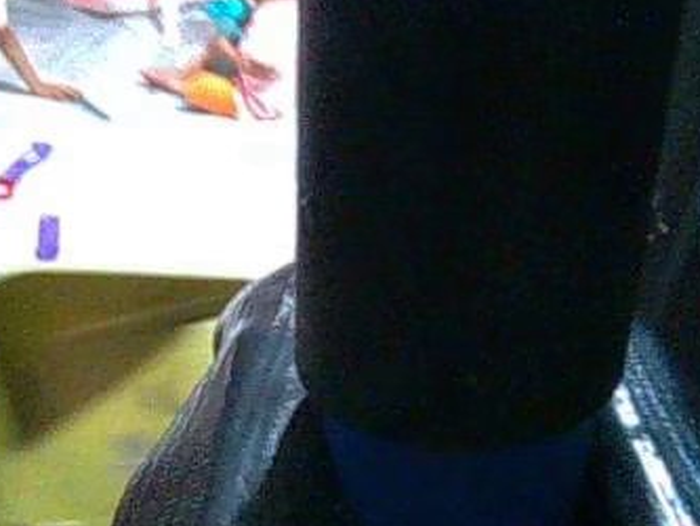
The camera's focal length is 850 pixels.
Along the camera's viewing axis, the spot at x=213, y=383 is 0.069 m out.
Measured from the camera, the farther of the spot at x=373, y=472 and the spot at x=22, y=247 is the spot at x=22, y=247.
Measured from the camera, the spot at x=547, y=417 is 0.059 m away.
